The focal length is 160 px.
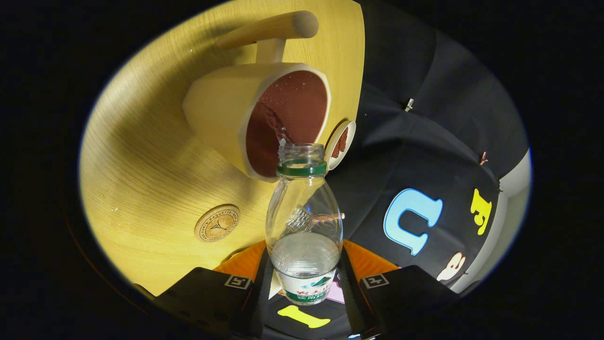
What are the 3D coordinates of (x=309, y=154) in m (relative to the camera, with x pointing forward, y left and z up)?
(0.090, -0.004, 0.010)

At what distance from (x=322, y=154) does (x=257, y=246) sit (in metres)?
0.106

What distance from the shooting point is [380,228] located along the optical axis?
568mm

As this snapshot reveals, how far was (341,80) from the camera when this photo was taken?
32.5cm

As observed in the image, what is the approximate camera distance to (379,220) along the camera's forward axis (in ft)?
1.920

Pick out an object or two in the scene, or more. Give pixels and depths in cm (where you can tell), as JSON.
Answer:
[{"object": "cup", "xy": [257, 117]}, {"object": "bottle", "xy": [304, 222], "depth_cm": 9.1}, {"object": "coaster", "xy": [217, 223], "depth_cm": 21.9}]

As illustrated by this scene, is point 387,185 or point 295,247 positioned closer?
point 295,247

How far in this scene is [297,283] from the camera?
0.091m

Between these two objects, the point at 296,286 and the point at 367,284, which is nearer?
the point at 367,284

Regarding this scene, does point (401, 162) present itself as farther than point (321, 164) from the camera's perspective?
Yes

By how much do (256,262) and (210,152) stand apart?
0.143 metres

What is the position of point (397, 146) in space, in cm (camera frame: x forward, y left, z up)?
(73.4, -52.1, 15.6)

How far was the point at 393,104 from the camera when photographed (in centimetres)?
76.4

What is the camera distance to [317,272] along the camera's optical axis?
8.9 centimetres

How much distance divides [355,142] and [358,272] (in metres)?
0.789

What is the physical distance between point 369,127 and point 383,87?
0.323 m

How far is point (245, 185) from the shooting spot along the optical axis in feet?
0.814

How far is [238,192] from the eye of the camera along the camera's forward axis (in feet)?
0.787
